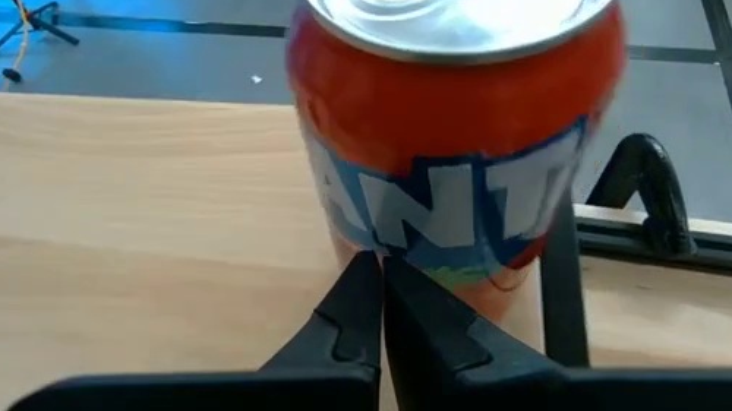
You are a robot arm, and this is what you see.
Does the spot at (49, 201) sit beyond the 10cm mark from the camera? Yes
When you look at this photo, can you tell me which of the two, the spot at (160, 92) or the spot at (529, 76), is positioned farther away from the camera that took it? The spot at (160, 92)
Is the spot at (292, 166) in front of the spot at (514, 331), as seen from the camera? No
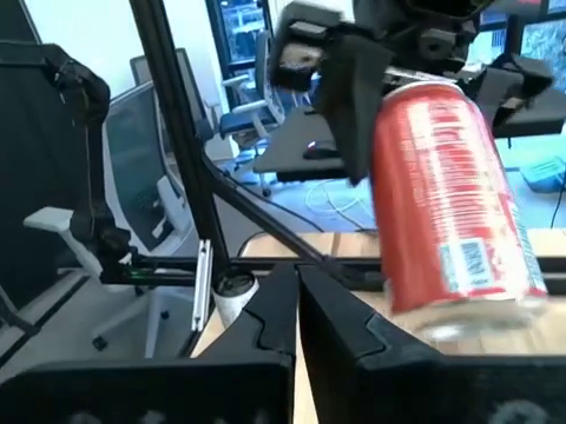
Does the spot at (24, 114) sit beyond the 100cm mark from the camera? Yes
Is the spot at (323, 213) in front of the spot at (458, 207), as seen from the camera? No
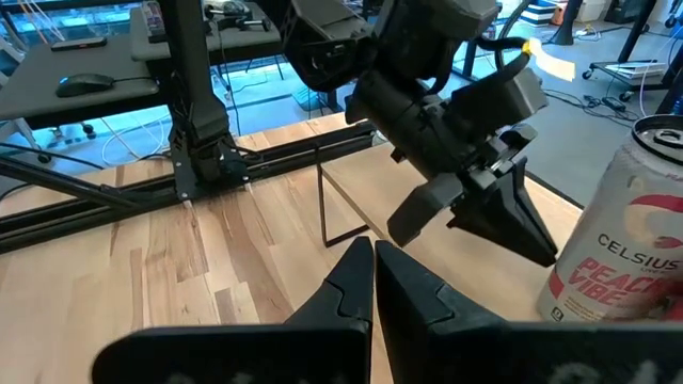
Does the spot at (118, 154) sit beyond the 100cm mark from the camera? Yes
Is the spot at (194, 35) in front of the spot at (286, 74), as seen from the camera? Yes
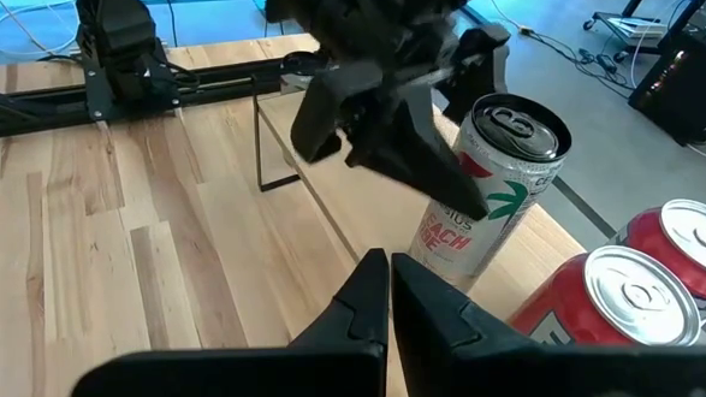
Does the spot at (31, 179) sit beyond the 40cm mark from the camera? Yes
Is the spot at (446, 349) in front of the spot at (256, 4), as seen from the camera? Yes
